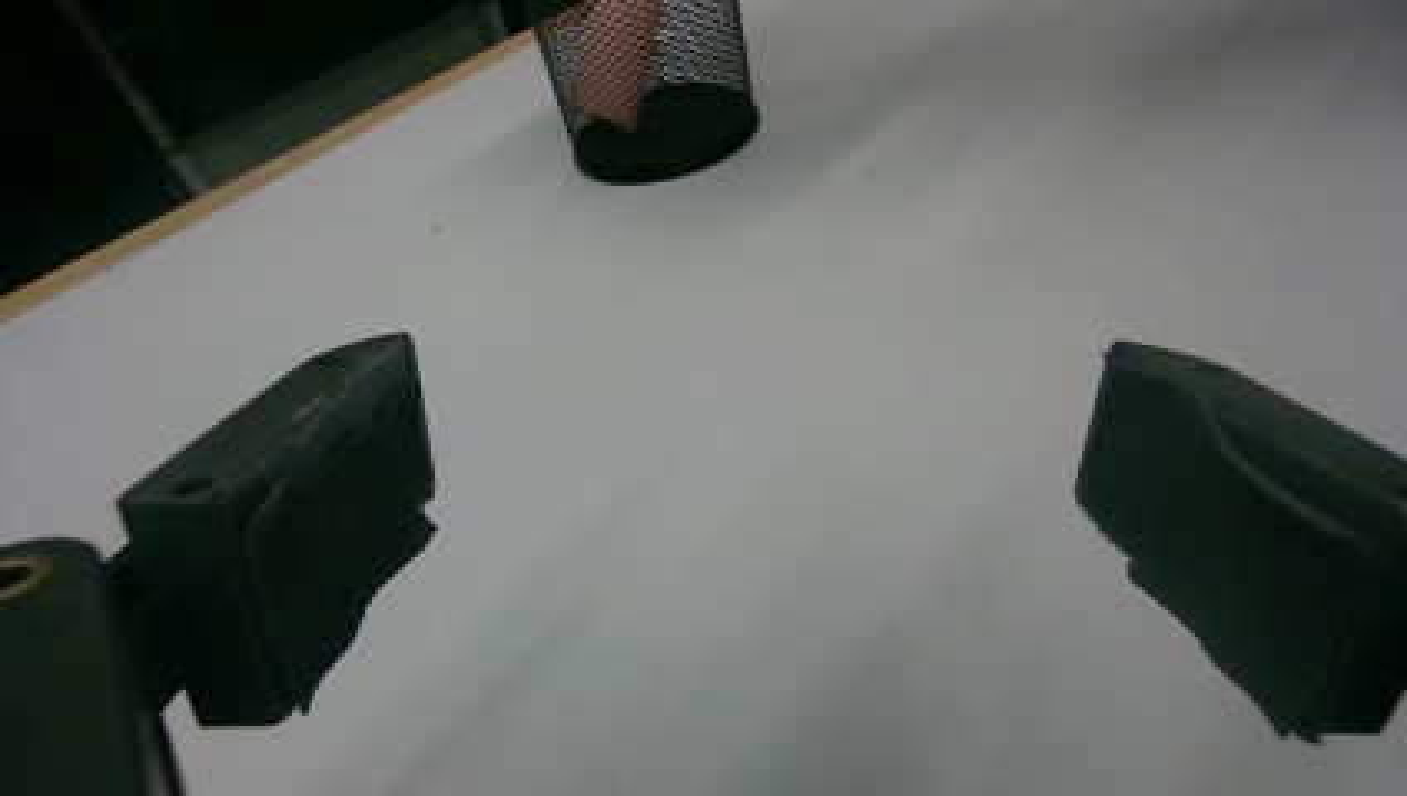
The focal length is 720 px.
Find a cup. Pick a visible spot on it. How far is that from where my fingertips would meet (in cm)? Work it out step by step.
Where the fingertips would meet: at (735, 366), depth ≈ 10.8 cm
Cup: at (652, 84), depth ≈ 30.8 cm
Forward = object depth - fingertip depth = 30.8 - 10.8 = 20.0 cm
Right of the fingertips ≈ -2.7 cm
Down from the fingertips ≈ -13.0 cm
Distance = √(forward² + right² + down²) = √(20.0² + (-2.7)² + (-13.0)²) = 24.0 cm
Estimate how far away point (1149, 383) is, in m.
0.080
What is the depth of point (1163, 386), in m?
0.078
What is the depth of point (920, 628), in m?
0.142
